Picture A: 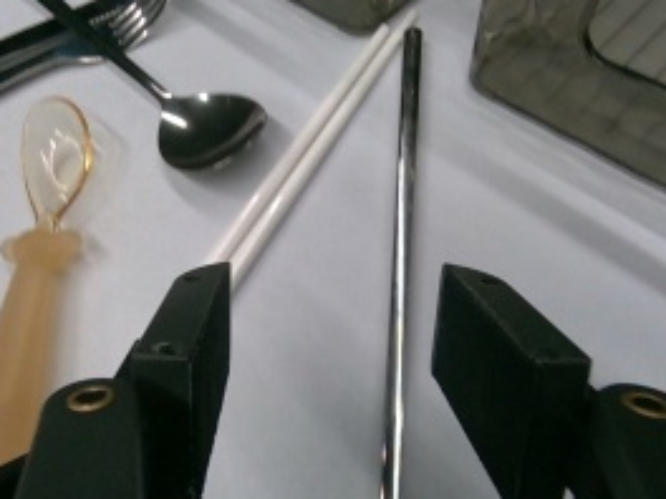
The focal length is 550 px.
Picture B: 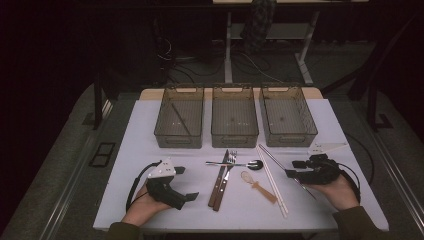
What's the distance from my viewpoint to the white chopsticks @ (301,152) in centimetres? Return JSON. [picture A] {"answer_cm": 18.7}
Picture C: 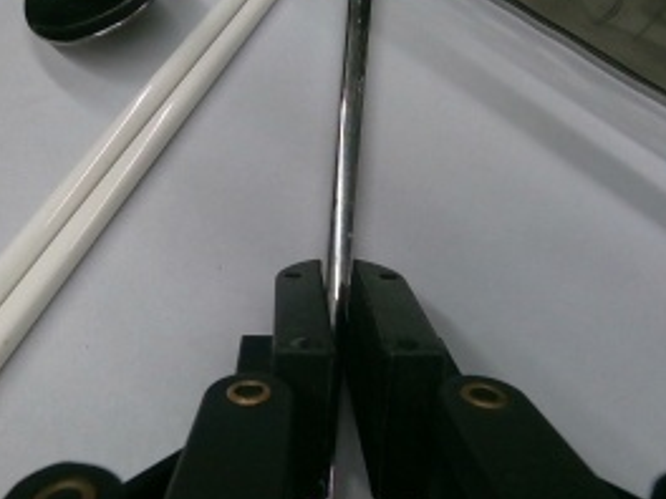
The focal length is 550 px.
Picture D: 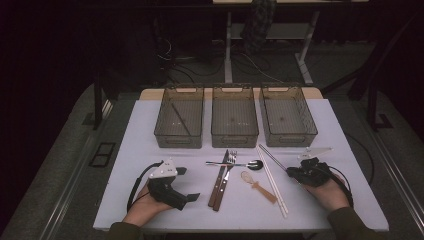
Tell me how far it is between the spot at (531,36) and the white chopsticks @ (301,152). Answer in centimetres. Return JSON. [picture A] {"answer_cm": 7.7}
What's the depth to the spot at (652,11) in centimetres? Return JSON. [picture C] {"answer_cm": 12.8}
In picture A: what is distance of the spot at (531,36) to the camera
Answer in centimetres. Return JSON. {"answer_cm": 16.6}
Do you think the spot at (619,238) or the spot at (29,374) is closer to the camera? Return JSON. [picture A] {"answer": "spot at (29,374)"}
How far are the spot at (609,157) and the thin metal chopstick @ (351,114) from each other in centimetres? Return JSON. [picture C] {"answer_cm": 6.1}
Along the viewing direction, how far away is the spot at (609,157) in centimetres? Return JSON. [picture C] {"answer_cm": 13.6}
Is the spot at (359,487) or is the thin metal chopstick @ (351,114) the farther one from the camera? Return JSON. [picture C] {"answer": "thin metal chopstick @ (351,114)"}
